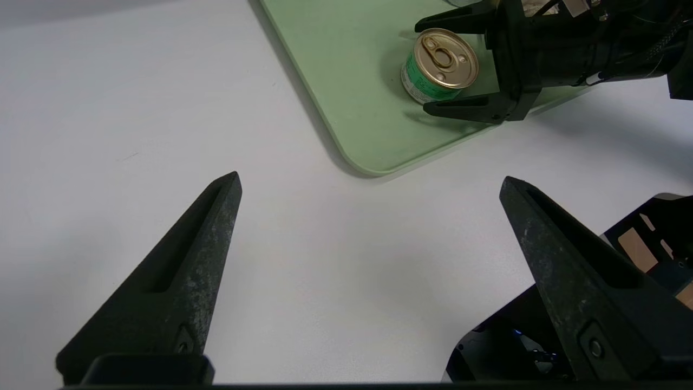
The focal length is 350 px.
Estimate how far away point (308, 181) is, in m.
0.28
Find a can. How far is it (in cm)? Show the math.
Pixel: (439, 72)
Endpoints: (416, 101), (461, 38)
Size in the image = √((461 − 416)² + (101 − 38)²) = 77 px
Actual size ≈ 7.3 cm
Depth = focal length × actual size / size in the image = 350 × 7.3 / 77 = 33.2 cm
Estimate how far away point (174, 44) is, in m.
0.29
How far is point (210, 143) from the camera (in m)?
0.27
